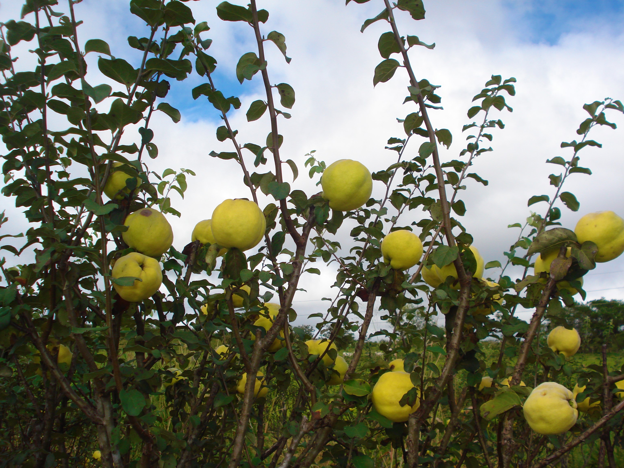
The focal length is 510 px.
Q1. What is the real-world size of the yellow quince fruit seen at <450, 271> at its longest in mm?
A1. 93 mm.

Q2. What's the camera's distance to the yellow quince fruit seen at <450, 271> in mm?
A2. 713 mm.

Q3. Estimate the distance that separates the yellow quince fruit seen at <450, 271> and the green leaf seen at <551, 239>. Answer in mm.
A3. 135 mm.

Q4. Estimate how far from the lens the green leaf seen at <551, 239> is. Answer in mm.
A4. 657 mm.

